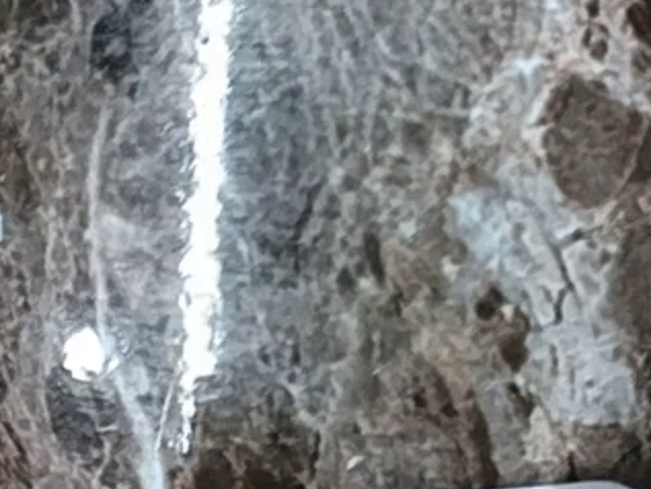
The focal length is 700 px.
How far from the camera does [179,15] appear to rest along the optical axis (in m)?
0.093

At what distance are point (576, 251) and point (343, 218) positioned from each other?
0.030 meters

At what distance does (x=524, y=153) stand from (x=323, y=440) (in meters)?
0.047

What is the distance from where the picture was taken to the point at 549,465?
0.090 m

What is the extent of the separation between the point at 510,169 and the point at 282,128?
30 mm

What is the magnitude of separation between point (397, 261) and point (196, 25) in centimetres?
4.2

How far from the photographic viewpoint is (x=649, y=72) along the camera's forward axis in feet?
0.270

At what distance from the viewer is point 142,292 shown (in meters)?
0.097

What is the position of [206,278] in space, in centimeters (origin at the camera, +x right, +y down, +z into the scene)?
(-1.6, 0.5, 9.6)

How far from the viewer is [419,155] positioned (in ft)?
0.291

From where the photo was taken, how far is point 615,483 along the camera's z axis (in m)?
0.084

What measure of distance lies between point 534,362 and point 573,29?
0.144 feet

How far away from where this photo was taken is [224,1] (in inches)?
3.59

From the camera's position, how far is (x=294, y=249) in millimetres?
93

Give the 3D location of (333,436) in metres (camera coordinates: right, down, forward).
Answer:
(0.001, 0.026, 0.095)

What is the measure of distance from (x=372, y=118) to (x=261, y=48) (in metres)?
0.018

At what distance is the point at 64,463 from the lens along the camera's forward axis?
0.338ft

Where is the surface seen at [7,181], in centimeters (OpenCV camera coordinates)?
(-4.9, -0.9, 10.0)
